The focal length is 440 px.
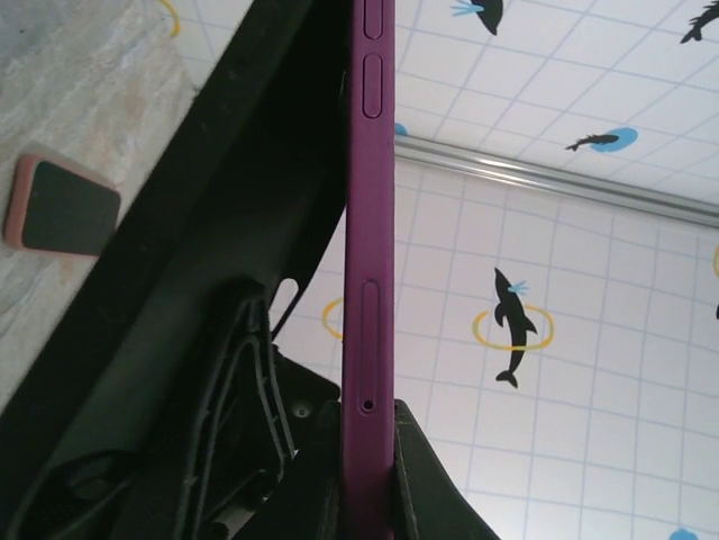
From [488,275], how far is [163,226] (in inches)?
27.31

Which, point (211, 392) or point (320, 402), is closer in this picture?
point (211, 392)

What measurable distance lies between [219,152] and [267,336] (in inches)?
2.45

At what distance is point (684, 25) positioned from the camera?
1.388ft

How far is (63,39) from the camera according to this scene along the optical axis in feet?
1.144

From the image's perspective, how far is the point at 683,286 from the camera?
752mm

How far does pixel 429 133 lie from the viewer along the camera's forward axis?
0.694m

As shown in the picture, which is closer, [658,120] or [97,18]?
[97,18]

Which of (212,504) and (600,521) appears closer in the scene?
(212,504)

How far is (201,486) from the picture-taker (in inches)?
3.96

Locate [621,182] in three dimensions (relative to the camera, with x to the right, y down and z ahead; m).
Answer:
(0.442, -0.150, 0.732)

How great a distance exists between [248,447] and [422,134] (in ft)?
2.114

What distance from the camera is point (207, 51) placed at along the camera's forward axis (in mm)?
589

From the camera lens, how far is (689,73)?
48.0 cm

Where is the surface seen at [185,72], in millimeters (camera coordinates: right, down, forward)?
(-236, -273, 598)

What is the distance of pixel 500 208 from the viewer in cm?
73.9

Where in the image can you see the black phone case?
[225, 225]

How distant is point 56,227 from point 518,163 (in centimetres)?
64.5
